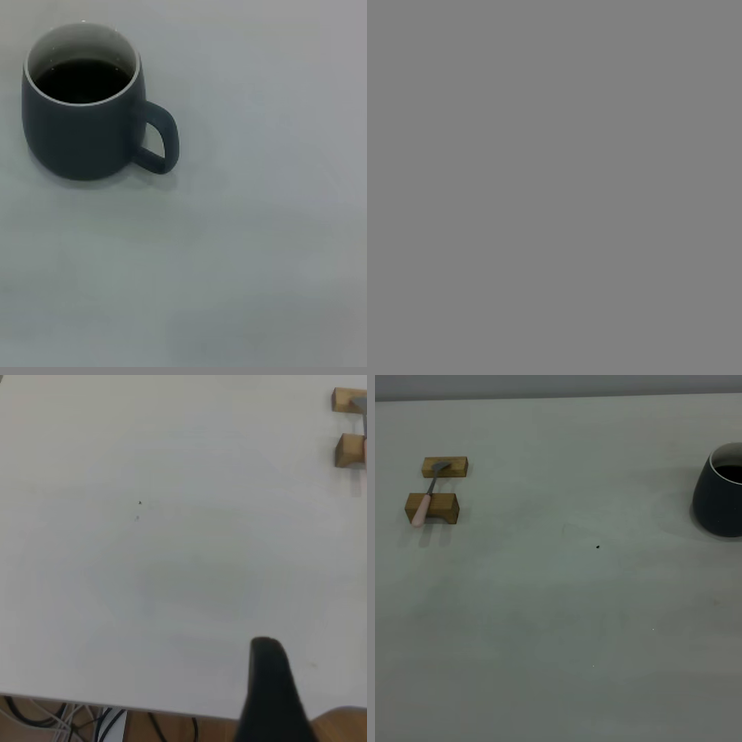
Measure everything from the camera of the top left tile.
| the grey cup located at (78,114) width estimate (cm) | 9.0 |
